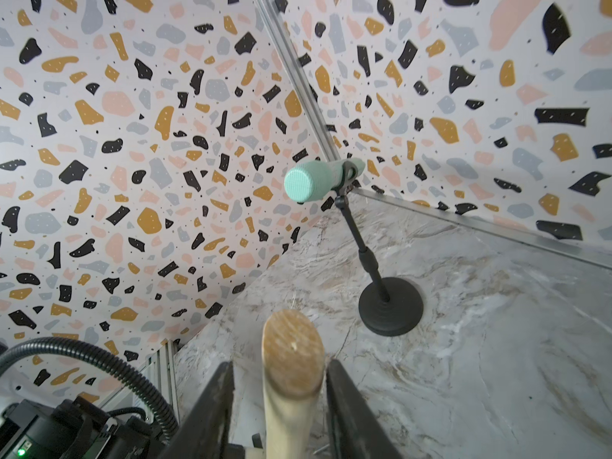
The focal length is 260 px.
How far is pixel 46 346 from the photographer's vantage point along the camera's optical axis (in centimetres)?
15.4

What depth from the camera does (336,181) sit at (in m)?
0.343

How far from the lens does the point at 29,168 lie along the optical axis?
1.613 ft

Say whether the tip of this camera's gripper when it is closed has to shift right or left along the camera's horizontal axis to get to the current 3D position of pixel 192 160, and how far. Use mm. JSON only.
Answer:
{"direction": "left", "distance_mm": 294}

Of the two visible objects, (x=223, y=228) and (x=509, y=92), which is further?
(x=223, y=228)

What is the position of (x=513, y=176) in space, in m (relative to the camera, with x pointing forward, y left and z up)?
(0.484, -0.353, 0.086)

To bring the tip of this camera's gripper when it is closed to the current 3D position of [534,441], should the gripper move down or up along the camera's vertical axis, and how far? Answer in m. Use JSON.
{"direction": "down", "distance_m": 0.176}

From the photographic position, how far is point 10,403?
0.708 feet

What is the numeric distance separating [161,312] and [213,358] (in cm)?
22.7

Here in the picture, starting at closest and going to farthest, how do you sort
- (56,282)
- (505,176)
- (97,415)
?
(97,415) → (505,176) → (56,282)

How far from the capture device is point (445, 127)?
0.516 meters

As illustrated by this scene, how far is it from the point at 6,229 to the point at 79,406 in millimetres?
530

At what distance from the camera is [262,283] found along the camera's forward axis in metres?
0.737

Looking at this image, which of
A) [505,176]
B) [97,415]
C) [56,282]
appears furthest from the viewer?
[56,282]

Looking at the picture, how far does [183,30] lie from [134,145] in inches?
10.77

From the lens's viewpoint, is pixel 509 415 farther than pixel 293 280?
No

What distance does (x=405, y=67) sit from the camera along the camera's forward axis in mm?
496

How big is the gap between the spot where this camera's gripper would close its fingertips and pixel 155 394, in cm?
13.2

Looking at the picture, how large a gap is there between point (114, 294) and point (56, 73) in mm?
489

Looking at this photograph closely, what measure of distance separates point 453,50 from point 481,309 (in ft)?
1.258

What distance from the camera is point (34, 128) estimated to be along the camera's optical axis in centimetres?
48.1

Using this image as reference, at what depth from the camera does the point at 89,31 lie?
489 millimetres

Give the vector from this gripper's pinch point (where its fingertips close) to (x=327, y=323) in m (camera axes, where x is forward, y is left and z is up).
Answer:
(0.459, -0.053, -0.135)

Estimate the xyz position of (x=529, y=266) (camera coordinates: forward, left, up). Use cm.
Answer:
(46.6, -36.3, -5.7)

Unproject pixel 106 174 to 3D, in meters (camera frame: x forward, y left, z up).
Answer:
(0.565, 0.477, 0.123)

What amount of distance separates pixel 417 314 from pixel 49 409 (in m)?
0.506

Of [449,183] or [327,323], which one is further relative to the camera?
[449,183]
